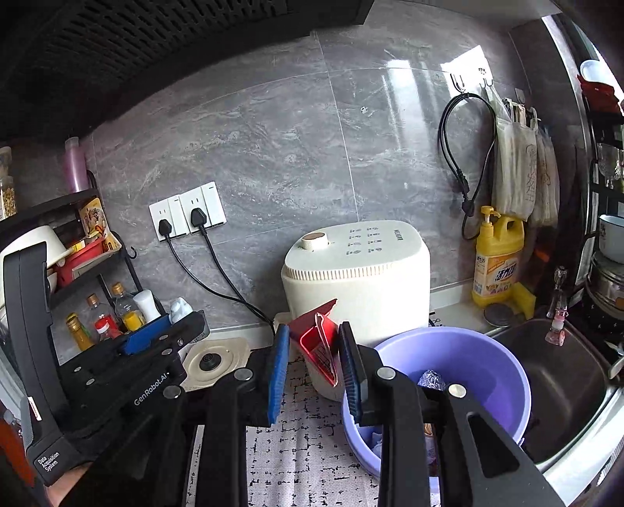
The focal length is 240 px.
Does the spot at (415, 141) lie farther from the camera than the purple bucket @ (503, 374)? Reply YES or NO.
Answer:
YES
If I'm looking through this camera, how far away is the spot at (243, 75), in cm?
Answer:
Roughly 34.5 centimetres
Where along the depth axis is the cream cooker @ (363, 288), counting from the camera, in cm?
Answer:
Roughly 25.8 centimetres
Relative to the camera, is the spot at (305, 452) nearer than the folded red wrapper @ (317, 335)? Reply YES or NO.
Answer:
NO
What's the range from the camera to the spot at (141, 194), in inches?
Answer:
Roughly 16.8 inches
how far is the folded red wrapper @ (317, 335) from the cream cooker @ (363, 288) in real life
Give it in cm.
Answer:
Roughly 14.8 centimetres
